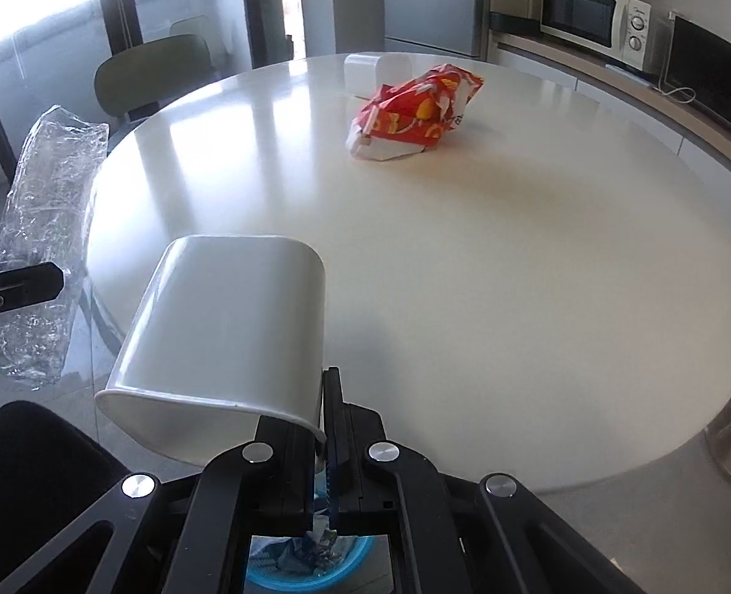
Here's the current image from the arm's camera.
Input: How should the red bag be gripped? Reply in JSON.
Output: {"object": "red bag", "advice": "Pinch a crumpled fold gently and lift slowly, keeping any opening upward in case something is inside."}
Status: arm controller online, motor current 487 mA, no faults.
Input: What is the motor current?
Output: 487 mA
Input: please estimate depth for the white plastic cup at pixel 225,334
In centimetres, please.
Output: 9.6
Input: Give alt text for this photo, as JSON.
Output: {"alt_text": "A black gripper holds a white container beside a round, pale table in a room with a microwave."}
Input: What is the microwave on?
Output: A counter
